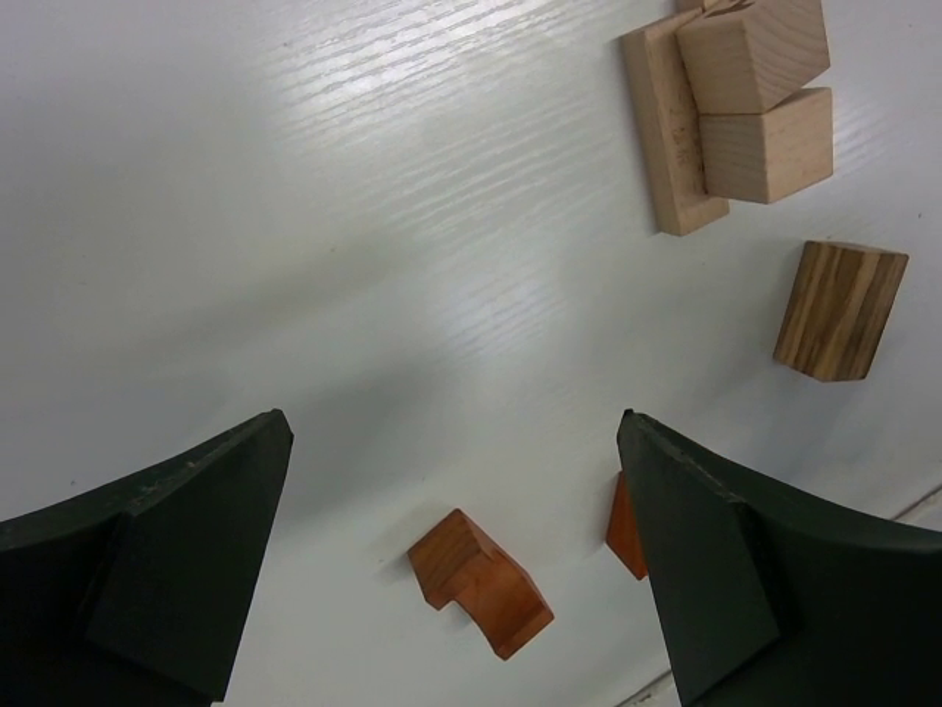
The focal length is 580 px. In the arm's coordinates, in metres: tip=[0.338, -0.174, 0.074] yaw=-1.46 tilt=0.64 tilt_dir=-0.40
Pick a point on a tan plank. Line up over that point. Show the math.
Tan plank: pixel (673, 125)
Going straight down, the gripper lands at: (393, 349)
Gap right in the image: about 0.102 m
Gap up in the image: about 0.076 m
Image right, in the arm's axes = (cos(yaw), sin(yaw)) = (cos(-1.46), sin(-1.46)) = (0.111, -0.994)
Image up, in the arm's axes = (-sin(yaw), cos(yaw)) = (0.994, 0.111)
Move = gap right * image right + gap up * image up = 0.102 * (0.111, -0.994) + 0.076 * (0.994, 0.111) = (0.087, -0.093) m
Goal = tip + move = (0.338, -0.174) + (0.087, -0.093) = (0.425, -0.267) m
Length of the move = sqrt(0.087^2 + (-0.093)^2) = 0.127 m
Lined up before moving (within 0.02 m)? 0.127 >= 0.02, so no
